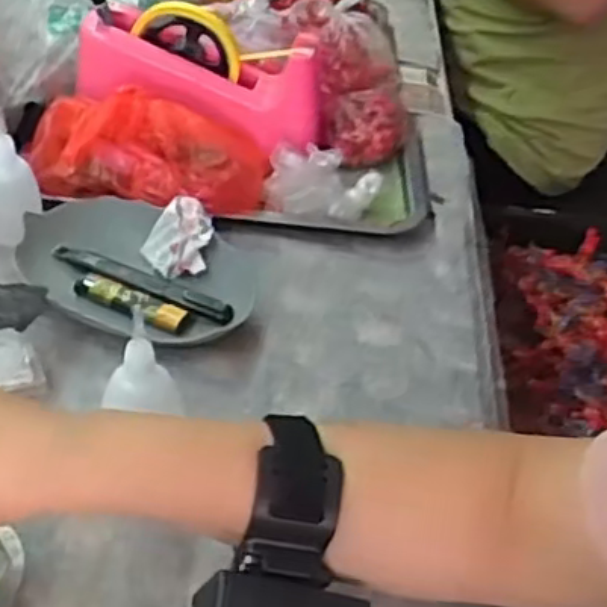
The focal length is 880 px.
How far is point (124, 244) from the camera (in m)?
0.584
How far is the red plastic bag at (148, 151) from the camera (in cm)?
65.2
